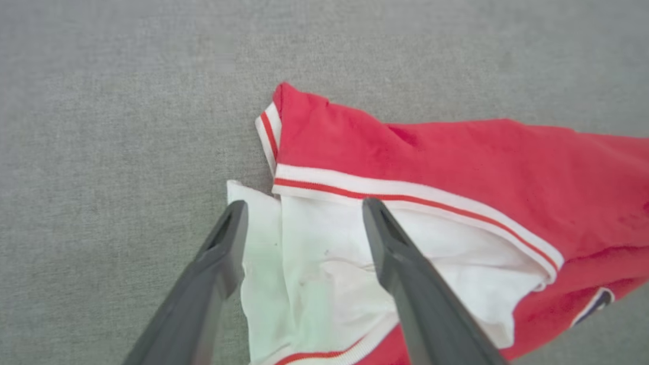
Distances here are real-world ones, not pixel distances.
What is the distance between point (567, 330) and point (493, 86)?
0.163 metres

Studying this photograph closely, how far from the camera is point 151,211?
0.158 m

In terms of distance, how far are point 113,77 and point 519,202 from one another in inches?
10.37

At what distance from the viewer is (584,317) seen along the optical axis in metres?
0.178

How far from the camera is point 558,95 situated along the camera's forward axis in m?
0.217

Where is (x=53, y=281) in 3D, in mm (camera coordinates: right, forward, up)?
(-141, 143, -53)

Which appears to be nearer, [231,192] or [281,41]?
[231,192]

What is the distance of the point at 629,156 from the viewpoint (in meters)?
0.191

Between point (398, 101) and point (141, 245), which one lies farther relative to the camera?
point (398, 101)

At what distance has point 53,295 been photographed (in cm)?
14.1

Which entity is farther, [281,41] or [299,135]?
[281,41]

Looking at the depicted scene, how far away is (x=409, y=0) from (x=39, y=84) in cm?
28.0

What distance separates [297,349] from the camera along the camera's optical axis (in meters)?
0.141

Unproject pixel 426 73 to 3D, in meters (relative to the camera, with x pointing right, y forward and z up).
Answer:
(0.073, 0.207, 0.079)

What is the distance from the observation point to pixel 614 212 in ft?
0.595

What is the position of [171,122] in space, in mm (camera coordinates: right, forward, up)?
(-96, 175, 38)

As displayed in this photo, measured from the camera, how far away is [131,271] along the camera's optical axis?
14.9 centimetres

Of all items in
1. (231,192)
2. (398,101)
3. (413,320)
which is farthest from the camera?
(398,101)

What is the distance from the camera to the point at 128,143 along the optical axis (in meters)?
0.167

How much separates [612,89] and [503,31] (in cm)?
9.6

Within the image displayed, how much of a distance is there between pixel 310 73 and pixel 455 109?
10.4 cm

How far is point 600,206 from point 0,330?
0.340 meters

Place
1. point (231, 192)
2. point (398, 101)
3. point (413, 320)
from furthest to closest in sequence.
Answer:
1. point (398, 101)
2. point (231, 192)
3. point (413, 320)
